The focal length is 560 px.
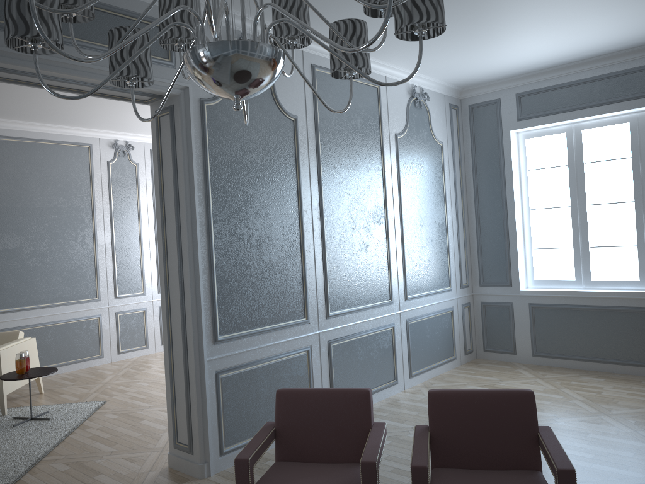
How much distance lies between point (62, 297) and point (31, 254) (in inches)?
23.1

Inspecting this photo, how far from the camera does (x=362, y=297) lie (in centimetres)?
434

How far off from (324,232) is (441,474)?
6.79 ft

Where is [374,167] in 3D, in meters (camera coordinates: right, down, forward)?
(0.42, -0.52, 4.55)

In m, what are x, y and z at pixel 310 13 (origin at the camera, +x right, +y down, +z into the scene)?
(-0.08, -1.38, 3.53)

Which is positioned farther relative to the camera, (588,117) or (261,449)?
(588,117)

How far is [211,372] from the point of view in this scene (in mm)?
3240

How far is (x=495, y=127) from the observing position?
551cm

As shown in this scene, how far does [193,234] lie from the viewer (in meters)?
3.21

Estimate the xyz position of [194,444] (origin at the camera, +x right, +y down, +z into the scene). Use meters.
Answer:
(-0.73, 1.22, 3.20)

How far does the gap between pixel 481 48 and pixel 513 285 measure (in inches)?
90.7

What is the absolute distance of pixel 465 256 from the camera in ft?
18.5

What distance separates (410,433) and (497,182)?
111 inches

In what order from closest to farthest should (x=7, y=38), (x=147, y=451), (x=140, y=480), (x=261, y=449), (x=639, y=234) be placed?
(x=7, y=38), (x=261, y=449), (x=140, y=480), (x=147, y=451), (x=639, y=234)

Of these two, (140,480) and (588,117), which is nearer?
(140,480)

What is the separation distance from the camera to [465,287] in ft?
18.4

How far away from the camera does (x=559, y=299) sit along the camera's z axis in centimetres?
515

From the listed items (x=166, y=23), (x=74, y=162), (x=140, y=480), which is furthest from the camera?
(x=74, y=162)

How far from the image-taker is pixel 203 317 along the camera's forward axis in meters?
3.20

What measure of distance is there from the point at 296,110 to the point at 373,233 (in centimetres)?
120

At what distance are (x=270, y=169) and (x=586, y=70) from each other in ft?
10.2

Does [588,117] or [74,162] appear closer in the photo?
[588,117]

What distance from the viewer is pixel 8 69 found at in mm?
2574
